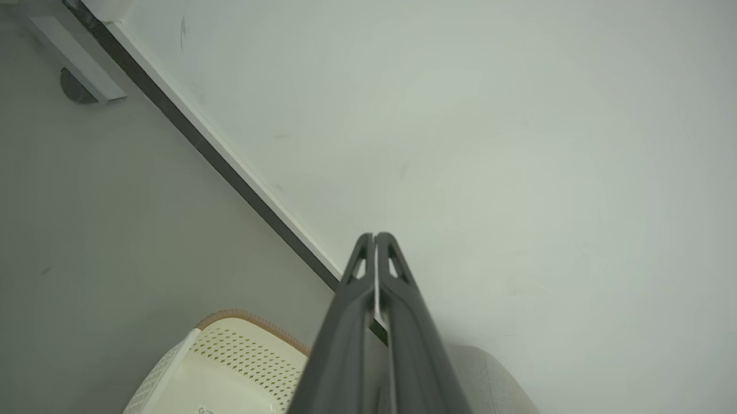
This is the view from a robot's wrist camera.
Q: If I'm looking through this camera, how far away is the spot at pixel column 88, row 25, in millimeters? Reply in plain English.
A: Somewhere near 524 mm.
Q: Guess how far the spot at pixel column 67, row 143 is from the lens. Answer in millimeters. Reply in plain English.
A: Estimated at 443 mm.
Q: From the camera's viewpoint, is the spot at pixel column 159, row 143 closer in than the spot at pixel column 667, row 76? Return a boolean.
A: False
